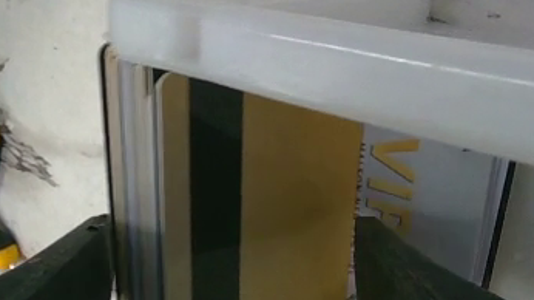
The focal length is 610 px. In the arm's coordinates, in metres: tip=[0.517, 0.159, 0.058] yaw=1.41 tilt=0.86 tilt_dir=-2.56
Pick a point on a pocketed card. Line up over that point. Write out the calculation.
Pocketed card: pixel (256, 172)
Going straight down, the gripper lands at: (232, 229)
Offset right in the image ≈ 0.012 m
Offset up in the image ≈ 0.018 m
Image right, in the arm's axes = (cos(yaw), sin(yaw)) = (cos(1.41), sin(1.41)) = (0.160, 0.987)
Image up, in the arm's axes = (-sin(yaw), cos(yaw)) = (-0.987, 0.160)
Move = offset right * image right + offset up * image up = 0.012 * (0.160, 0.987) + 0.018 * (-0.987, 0.160) = (-0.016, 0.015) m
Target = tip + move = (0.517, 0.159) + (-0.016, 0.015) = (0.501, 0.174) m
Distance to move = sqrt((-0.016)^2 + 0.015^2) = 0.022 m
Lined up before moving (within 0.02 m)? 0.022 >= 0.02, so no
